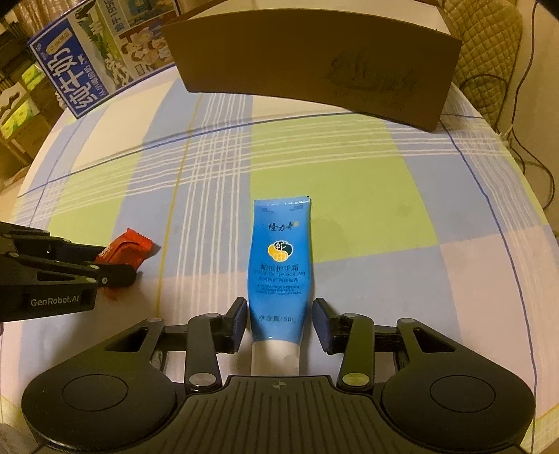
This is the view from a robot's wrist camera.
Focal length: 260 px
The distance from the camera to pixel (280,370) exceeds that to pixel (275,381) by 6cm.
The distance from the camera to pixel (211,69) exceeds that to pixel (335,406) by 23cm.
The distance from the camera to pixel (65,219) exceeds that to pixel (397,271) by 8cm.
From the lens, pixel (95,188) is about 27cm away.
